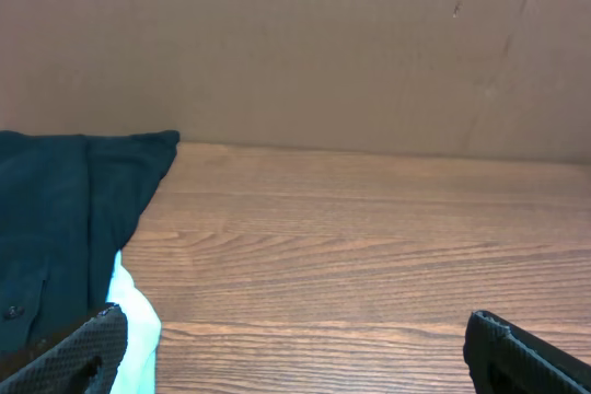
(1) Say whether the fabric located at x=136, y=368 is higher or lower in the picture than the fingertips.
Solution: Lower.
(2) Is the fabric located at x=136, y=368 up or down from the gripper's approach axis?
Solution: Down.
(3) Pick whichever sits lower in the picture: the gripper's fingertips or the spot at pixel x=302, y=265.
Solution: The gripper's fingertips.
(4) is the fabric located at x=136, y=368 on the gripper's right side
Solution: No.
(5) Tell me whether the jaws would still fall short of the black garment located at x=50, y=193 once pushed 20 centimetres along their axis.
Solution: Yes.
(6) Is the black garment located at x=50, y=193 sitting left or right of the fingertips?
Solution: Left.
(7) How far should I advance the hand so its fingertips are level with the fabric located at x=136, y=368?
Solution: 99 millimetres.
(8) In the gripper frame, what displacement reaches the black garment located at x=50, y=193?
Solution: Left: 278 millimetres, down: 97 millimetres, forward: 285 millimetres.
